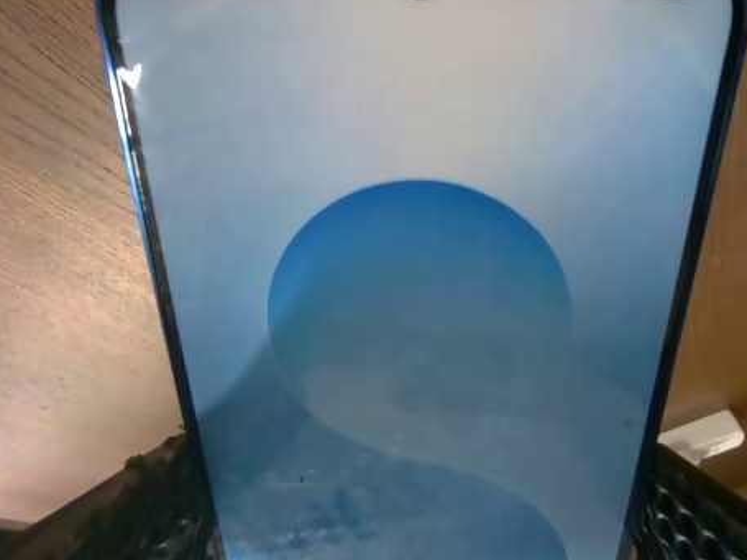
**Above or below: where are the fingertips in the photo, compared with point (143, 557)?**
above

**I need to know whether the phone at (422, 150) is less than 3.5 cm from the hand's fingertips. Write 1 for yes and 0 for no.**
0

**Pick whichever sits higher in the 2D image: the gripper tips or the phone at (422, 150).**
the phone at (422, 150)

